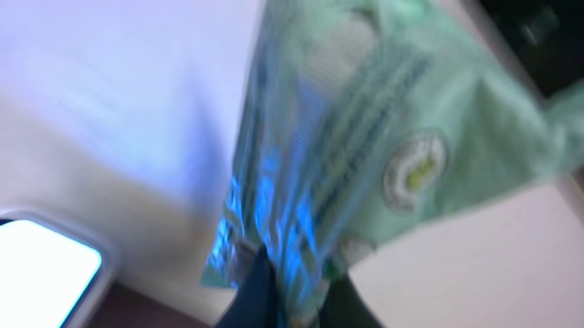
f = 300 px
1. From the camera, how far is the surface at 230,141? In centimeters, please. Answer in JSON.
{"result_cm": 21.4}
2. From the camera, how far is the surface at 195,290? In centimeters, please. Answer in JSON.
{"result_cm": 29.6}
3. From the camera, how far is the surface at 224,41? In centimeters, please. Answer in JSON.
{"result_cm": 17.8}
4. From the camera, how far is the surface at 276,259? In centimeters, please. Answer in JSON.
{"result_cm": 8.1}
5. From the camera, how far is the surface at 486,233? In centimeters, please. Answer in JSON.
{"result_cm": 28.3}
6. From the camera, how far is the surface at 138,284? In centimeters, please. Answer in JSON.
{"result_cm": 28.9}
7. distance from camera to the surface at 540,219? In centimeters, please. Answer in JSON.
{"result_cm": 28.8}
